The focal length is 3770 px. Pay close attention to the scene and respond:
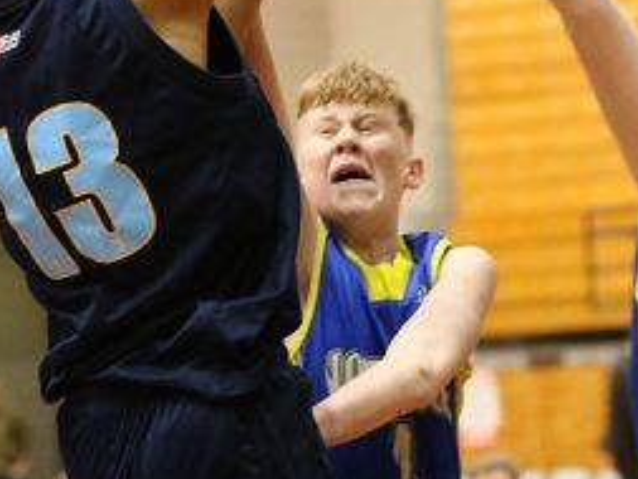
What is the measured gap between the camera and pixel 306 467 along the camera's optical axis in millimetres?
4884

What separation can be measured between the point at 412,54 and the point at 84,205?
26455 millimetres

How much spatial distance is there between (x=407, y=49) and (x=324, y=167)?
24.1 metres

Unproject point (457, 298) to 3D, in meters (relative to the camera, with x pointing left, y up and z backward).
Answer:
(-0.23, -0.10, -6.28)

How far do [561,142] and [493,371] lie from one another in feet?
8.35

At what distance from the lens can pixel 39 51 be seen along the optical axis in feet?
15.7

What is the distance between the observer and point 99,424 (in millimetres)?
4881

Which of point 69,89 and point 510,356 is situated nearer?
point 69,89

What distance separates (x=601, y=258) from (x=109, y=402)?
2517 centimetres

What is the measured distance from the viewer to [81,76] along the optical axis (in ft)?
15.5

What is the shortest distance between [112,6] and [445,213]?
2716 cm

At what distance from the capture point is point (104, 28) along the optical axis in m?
4.69

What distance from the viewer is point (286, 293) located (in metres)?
4.84

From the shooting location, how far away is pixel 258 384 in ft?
15.7

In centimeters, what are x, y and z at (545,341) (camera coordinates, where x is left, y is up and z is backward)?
(-183, -82, -3039)

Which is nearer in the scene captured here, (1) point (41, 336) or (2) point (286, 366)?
(2) point (286, 366)

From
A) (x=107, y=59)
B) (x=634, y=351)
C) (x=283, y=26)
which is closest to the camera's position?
(x=107, y=59)

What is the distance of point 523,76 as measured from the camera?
1229 inches

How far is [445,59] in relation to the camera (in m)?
31.9

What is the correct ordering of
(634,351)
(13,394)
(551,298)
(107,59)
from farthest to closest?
(13,394) → (551,298) → (634,351) → (107,59)

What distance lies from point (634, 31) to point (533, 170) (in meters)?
25.4

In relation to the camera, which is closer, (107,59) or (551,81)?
(107,59)

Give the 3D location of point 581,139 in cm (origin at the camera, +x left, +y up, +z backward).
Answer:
(-214, 81, -3071)
